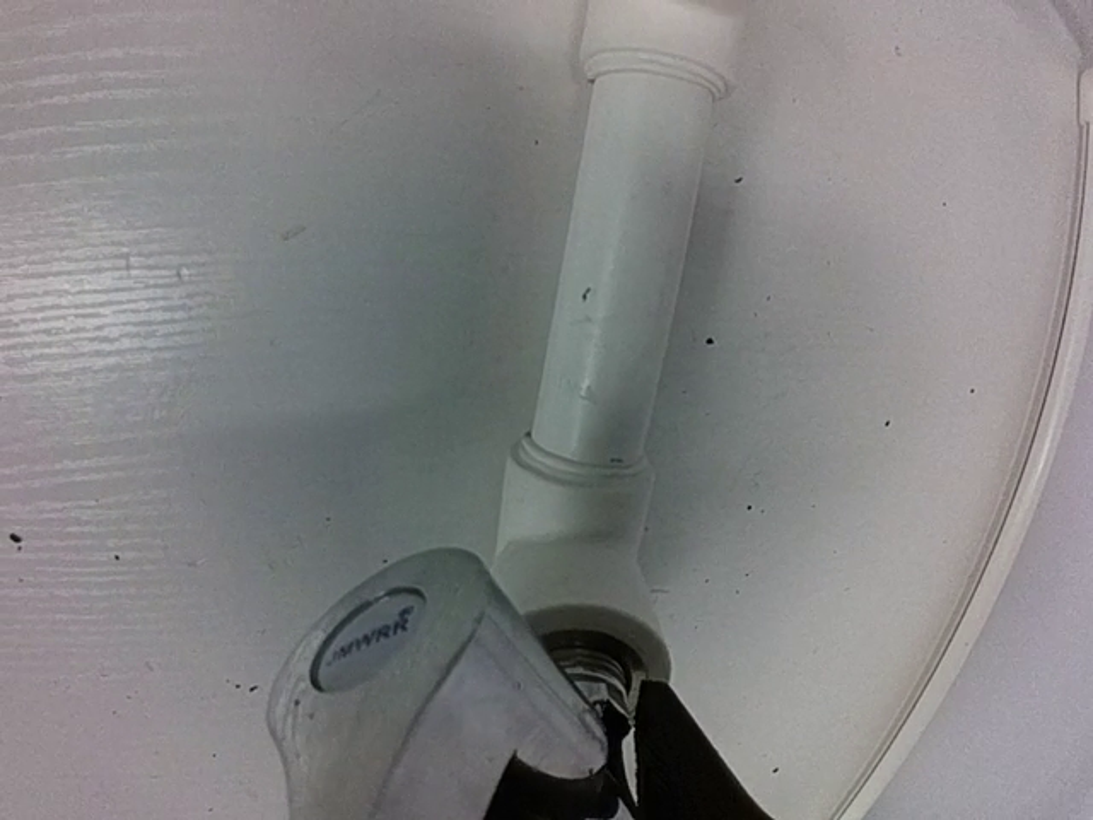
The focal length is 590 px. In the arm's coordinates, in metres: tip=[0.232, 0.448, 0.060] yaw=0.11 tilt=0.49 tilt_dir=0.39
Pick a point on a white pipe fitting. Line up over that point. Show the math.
White pipe fitting: pixel (658, 55)
Where the gripper would land: (435, 546)
Offset right in the image ≈ 0.044 m
Offset up in the image ≈ 0.114 m
Image right, in the arm's axes = (cos(yaw), sin(yaw)) = (cos(0.11), sin(0.11)) = (0.994, 0.110)
Image up, in the arm's axes = (-sin(yaw), cos(yaw)) = (-0.110, 0.994)
Move = offset right × image right + offset up × image up = 0.044 × (0.994, 0.110) + 0.114 × (-0.110, 0.994) = (0.031, 0.118) m
Goal = tip + move = (0.232, 0.448) + (0.031, 0.118) = (0.263, 0.566) m
Length of the move = √(0.031² + 0.118²) = 0.122 m
Already lined up (within 0.02 m)? 0.122 ≥ 0.02, so no
